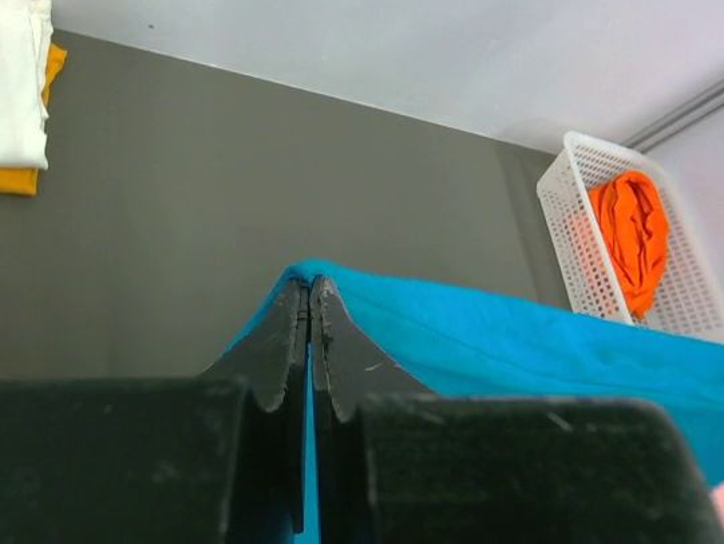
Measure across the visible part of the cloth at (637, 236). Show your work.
True span ~ 19.3 cm
Endpoints: (618, 178), (655, 290)
Apparent span = sqrt((655 - 618)**2 + (290 - 178)**2) = 118 px
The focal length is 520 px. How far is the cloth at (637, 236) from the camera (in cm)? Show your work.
Distance from the camera = focal length * true span / apparent span = 520 * 19.3 / 118 = 85.1 cm
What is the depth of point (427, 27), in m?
0.67
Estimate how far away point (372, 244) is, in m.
0.67
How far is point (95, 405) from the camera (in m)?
0.03
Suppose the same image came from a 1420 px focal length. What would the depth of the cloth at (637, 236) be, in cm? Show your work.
Distance from the camera = focal length * true span / apparent span = 1420 * 19.3 / 118 = 232.3 cm
